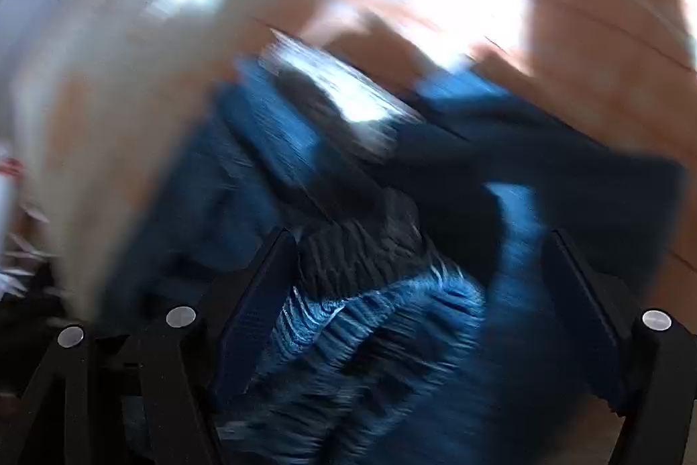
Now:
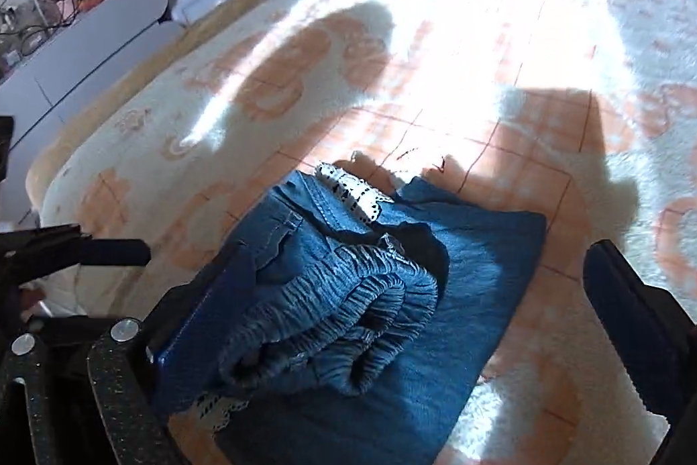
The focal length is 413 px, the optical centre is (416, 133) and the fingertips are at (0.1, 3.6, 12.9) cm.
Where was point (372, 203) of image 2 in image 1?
[378, 122]
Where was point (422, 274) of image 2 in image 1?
[454, 281]
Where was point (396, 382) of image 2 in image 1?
[406, 459]
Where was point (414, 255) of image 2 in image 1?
[447, 232]
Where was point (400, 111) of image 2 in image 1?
out of view
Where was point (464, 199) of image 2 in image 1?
[540, 108]
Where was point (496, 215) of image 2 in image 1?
[592, 151]
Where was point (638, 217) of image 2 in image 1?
out of view
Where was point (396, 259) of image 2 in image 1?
[406, 257]
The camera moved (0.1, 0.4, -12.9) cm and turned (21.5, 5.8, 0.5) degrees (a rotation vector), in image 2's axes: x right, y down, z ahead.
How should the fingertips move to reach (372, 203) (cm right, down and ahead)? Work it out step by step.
In image 1: (378, 122)
Lens distortion: small
Corrected for the turn = (378, 122) rotated by (-21.5, -5.8, -0.5) degrees = (332, 285)
Disparity in y = 285 - 203 = 82 px
Pixels from centre = 285 - 133 = 152 px
Depth = (focal length × move down - pixels from centre × move ahead) / disparity = (413 × 0.4 - 152 × (-12.9)) / 82 = (165.2 - (-1960.8)) / 82 = 2126 / 82 = 25.9 cm
Right of the camera = (x - centre x) × depth / focal length = (372 - 416) × 25.9 / 413 = -2.8 cm
Down from the camera = (y - centre y) × depth / focal length = (203 - 133) × 25.9 / 413 = 4.4 cm
Offset = (right, down, depth) - fingertips = (-2.8, 4.4, 25.9) - (0.1, 3.6, 12.9) = (-2.9, 0.8, 13.0) cm
Between the fingers? no
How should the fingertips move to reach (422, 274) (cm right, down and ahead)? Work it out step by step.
In image 1: (454, 281)
Lens distortion: small
Corrected for the turn = (454, 281) rotated by (-21.5, -5.8, -0.5) degrees = (418, 493)
Disparity in y = 493 - 274 = 219 px
Pixels from centre = 493 - 133 = 360 px
Depth = (focal length × move down - pixels from centre × move ahead) / disparity = (413 × 0.4 - 360 × (-12.9)) / 219 = (165.2 - (-4644)) / 219 = 4809.2 / 219 = 22.0 cm
Right of the camera ≈ 0.3 cm
Down from the camera ≈ 7.8 cm
Offset = (right, down, depth) - fingertips = (0.3, 7.8, 22.0) - (0.1, 3.6, 12.9) = (0.2, 4.2, 9.1) cm
Between the fingers? no
